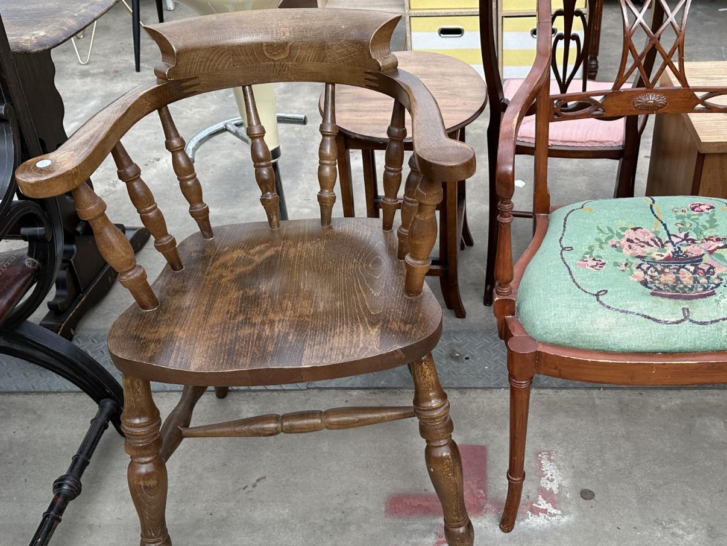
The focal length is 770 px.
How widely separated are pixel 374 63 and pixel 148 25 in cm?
40

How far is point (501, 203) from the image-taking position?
1.32 meters

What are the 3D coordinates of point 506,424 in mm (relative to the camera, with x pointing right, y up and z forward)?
(360, -380, 1883)

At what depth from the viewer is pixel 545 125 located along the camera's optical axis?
164 centimetres

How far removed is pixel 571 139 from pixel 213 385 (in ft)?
4.02

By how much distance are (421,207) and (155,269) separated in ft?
5.15

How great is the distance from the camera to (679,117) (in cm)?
209

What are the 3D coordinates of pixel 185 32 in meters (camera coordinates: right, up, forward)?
(-0.33, 0.45, 1.51)

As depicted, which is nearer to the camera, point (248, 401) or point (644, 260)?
point (644, 260)

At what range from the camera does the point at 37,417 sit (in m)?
2.09

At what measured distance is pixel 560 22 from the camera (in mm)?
3625

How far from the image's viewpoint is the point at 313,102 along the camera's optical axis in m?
3.87

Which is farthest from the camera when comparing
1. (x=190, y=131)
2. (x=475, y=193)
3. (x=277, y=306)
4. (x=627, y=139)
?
(x=190, y=131)

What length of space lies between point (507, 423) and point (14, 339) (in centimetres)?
114

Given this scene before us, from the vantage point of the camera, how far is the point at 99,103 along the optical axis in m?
4.01

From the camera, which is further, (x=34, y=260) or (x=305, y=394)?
(x=305, y=394)

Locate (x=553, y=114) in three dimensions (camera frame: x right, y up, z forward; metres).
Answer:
(0.42, 0.35, 1.68)

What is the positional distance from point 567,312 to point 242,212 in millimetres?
1818

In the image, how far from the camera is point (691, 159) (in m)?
1.95

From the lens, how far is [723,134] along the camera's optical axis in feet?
6.04

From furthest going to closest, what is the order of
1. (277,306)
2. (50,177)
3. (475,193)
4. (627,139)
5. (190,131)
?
(190,131) > (475,193) > (627,139) > (277,306) > (50,177)

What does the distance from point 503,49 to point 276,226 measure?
2246 mm

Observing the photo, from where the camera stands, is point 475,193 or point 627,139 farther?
point 475,193
